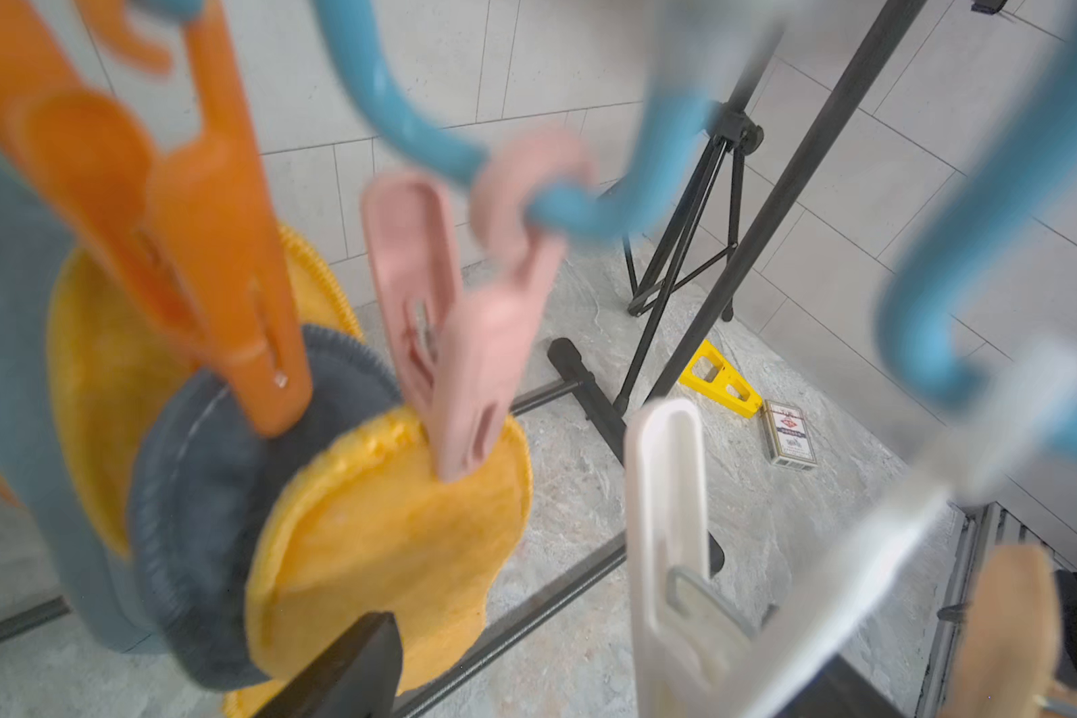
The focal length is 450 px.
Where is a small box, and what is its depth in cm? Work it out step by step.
Location: (791, 450)
Endpoints: (780, 403), (795, 468)
Size in pixels = √((795 − 780)² + (468 − 403)²) = 67 px
True size ≈ 9.0 cm
Depth = focal length × true size / size in pixels = 450 × 9.0 / 67 = 60.4 cm
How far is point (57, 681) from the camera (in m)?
0.296
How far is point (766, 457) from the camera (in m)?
0.603
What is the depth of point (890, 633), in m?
0.509
